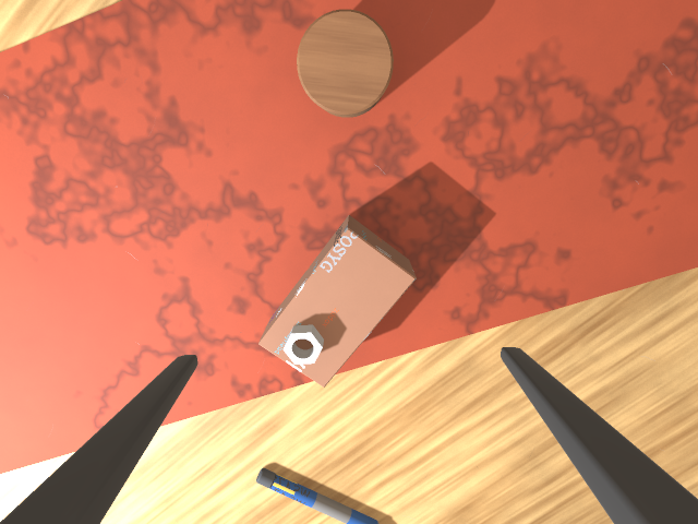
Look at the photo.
the pen at (312, 498) camera depth:
0.32 metres
viewer distance to the nut at (300, 353):
0.25 metres
depth order the cylinder at (345, 62) vs the box at (340, 298) - farther:
the box
straight-line distance the pen at (312, 498) to the cylinder at (345, 62):
0.29 metres
direct distance the nut at (300, 353)–the surface at (445, 120):
0.16 metres
camera depth of the surface at (158, 59):
0.24 metres
the surface at (489, 186) z distance from camera:
0.26 metres
the surface at (445, 120) camera range:
0.25 metres
